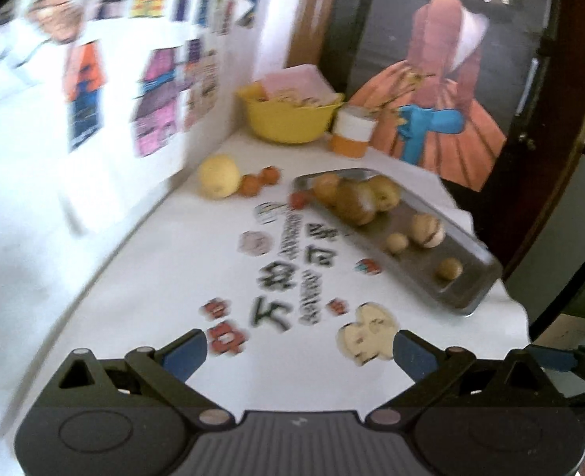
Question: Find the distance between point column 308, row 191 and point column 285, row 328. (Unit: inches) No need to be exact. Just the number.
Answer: 9

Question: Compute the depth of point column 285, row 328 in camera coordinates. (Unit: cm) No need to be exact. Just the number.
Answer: 23

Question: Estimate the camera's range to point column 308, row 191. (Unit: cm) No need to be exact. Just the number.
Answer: 41

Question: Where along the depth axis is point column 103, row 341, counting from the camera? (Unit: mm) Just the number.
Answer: 178

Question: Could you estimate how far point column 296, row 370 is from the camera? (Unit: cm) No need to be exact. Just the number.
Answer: 20

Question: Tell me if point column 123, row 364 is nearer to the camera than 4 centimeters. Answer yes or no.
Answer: no

